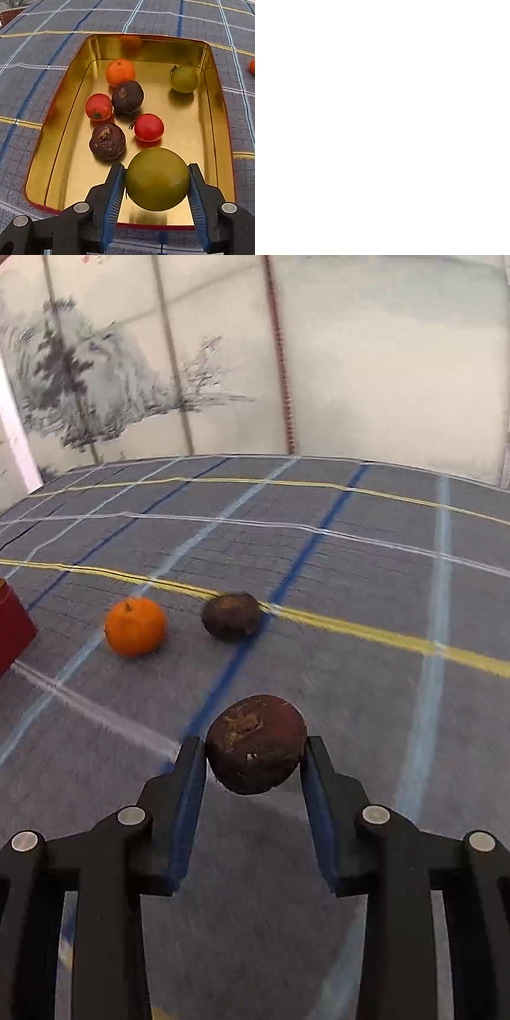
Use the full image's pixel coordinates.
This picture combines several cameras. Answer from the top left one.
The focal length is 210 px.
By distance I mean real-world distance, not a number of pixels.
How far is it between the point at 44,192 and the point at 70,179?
32 mm

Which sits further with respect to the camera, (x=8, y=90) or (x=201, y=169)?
(x=8, y=90)

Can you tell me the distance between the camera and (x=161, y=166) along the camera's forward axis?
10.3 cm

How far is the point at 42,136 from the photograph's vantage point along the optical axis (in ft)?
0.61

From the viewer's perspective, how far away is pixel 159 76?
28.4cm

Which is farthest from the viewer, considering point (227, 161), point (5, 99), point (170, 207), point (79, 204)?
point (5, 99)

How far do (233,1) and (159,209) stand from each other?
2.035 feet

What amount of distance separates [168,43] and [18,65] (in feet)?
0.86

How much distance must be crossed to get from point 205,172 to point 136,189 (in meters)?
0.13

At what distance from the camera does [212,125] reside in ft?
0.75

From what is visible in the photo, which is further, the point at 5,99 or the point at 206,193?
the point at 5,99

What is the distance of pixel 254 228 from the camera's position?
5.9 cm

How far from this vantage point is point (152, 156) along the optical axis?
0.356 feet

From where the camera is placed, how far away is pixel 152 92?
269 mm

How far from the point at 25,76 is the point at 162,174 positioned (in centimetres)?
29.7

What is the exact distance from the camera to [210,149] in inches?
8.56

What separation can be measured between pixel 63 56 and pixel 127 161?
0.22 m

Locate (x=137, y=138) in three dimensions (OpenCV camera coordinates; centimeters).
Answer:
(1.1, 1.2, 23.1)

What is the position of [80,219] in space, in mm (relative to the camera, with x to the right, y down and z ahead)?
(-19, 36, 74)

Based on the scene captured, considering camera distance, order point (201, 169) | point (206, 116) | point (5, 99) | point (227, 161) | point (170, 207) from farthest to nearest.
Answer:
point (5, 99)
point (206, 116)
point (201, 169)
point (227, 161)
point (170, 207)

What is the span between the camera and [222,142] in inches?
7.43

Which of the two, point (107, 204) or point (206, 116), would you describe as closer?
point (107, 204)

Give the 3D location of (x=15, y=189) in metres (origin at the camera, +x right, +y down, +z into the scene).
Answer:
(-0.129, 0.071, 0.203)
